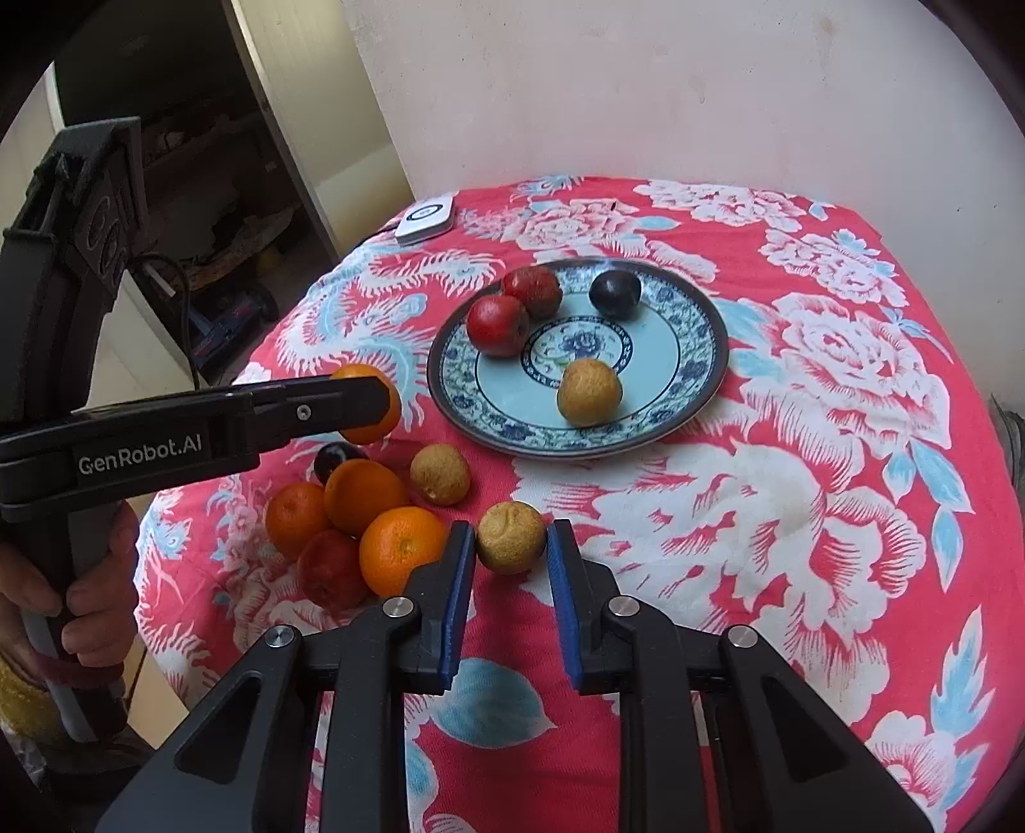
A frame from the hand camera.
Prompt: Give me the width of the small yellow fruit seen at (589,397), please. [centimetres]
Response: Looks like 2.4 centimetres.

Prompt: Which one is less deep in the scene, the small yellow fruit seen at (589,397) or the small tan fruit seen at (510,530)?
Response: The small tan fruit sits closer.

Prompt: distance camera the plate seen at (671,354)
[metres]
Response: I'd estimate 0.176 metres.

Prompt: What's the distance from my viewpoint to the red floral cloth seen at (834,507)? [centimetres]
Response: The depth is 11.2 centimetres.

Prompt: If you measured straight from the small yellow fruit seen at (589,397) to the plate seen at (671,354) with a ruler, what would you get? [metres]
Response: About 0.061 metres apart.

